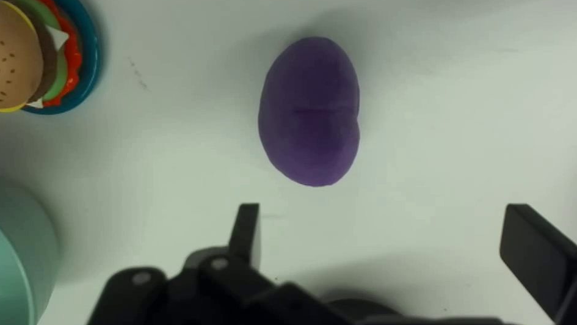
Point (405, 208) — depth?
approx. 12.7 inches
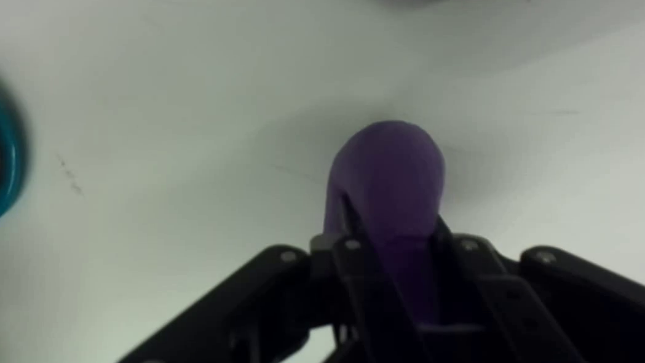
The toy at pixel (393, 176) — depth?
approx. 6.1 inches
